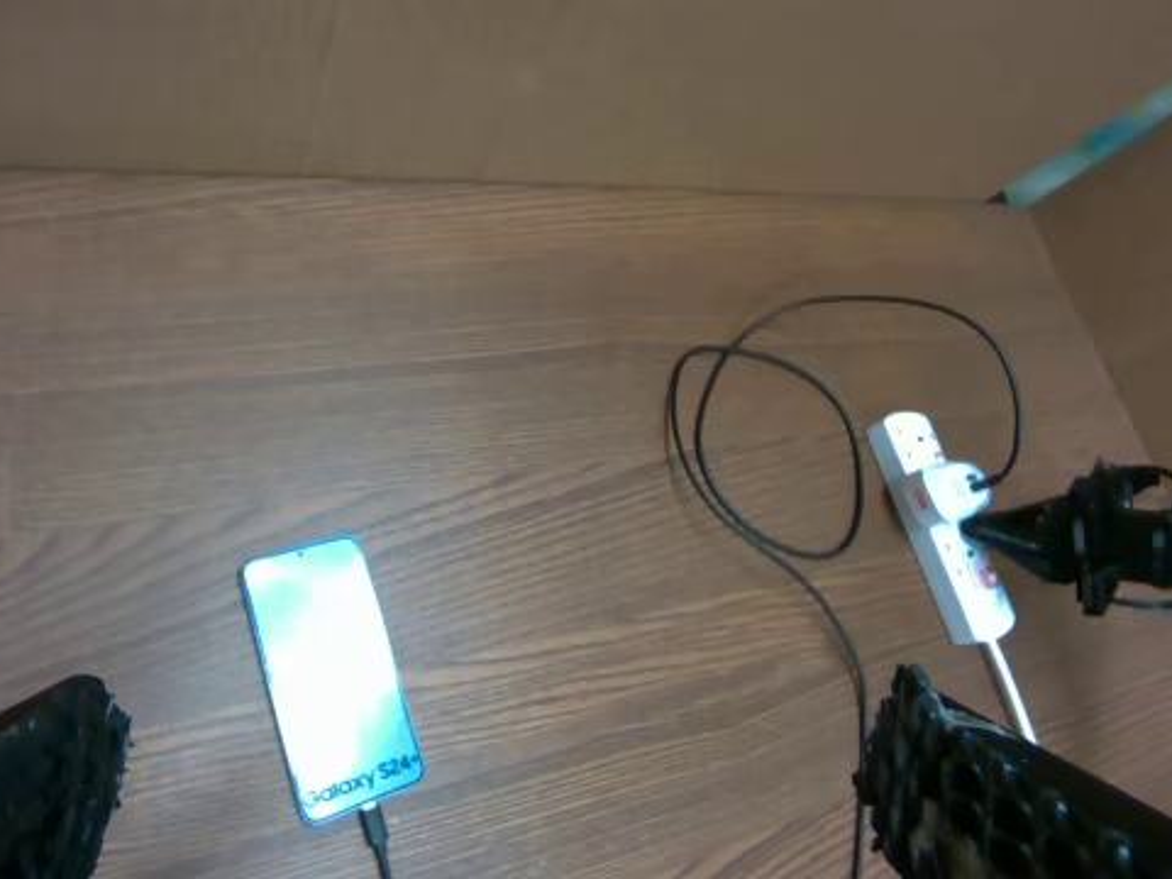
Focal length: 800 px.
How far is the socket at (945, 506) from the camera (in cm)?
67.5
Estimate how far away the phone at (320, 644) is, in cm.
47.5
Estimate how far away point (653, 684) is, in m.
0.563
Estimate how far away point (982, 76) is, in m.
0.713
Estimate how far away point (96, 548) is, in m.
0.465
